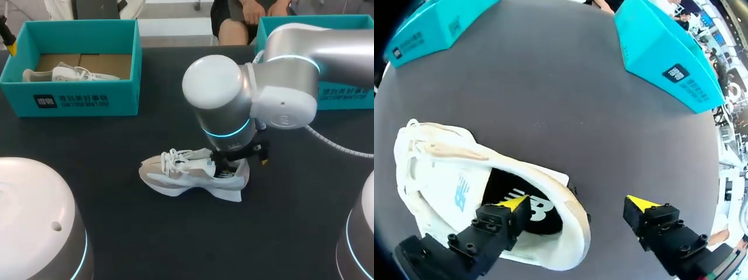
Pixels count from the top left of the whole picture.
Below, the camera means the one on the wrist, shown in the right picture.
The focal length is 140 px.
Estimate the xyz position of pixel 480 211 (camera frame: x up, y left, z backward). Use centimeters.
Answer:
(-4.3, 5.3, -6.9)

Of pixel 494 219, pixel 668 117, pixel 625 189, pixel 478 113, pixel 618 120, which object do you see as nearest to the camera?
pixel 494 219

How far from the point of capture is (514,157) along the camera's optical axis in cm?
17.6

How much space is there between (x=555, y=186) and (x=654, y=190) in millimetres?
230

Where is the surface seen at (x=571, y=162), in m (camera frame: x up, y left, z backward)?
(-0.031, -0.014, -0.189)

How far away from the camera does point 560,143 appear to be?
19.2 cm

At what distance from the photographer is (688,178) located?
23.8 cm

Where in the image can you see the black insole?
(507,193)

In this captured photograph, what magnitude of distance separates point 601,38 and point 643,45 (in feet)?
0.39

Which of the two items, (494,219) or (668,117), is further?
(668,117)

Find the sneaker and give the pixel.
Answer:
(451,176)

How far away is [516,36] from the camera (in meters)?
0.22

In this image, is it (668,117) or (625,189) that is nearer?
(625,189)

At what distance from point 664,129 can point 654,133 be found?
43 mm

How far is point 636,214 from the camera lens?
7.8cm

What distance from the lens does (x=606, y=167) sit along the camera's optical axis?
198 millimetres

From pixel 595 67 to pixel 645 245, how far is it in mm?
273

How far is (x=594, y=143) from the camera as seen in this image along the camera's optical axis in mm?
202

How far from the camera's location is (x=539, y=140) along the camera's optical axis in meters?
0.19
